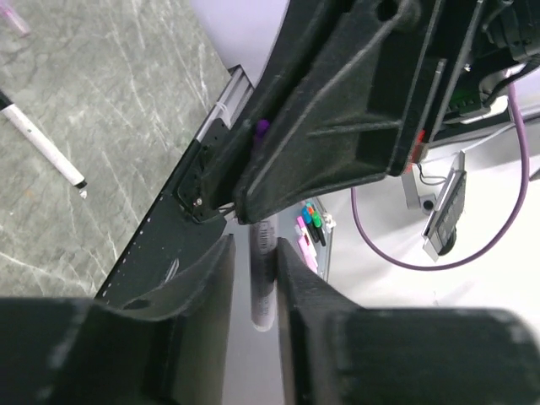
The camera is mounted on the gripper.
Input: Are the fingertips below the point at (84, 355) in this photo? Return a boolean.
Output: false
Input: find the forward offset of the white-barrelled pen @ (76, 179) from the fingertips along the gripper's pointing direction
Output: approximately 15 centimeters
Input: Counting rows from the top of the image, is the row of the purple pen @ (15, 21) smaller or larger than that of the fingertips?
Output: smaller
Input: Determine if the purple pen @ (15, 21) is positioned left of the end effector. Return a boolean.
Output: true
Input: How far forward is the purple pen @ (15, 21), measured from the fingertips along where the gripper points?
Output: approximately 25 centimeters
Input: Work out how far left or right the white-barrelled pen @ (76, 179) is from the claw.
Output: 19 centimeters left
